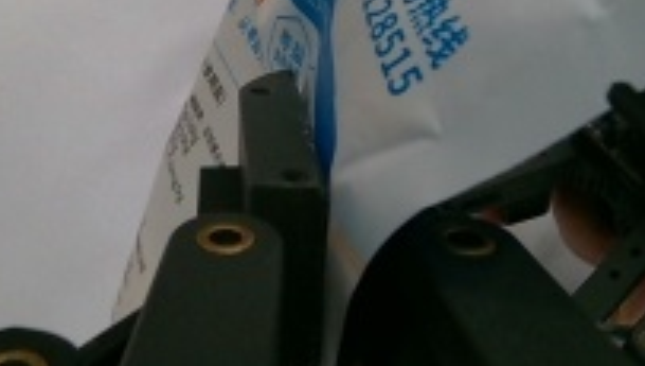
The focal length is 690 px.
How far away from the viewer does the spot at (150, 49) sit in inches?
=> The spot at (150, 49) sits 13.2 inches from the camera.
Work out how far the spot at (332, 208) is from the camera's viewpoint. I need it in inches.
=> Along the camera's viewing axis, the spot at (332, 208) is 3.4 inches out.
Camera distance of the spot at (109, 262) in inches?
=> The spot at (109, 262) has a depth from the camera of 10.8 inches.
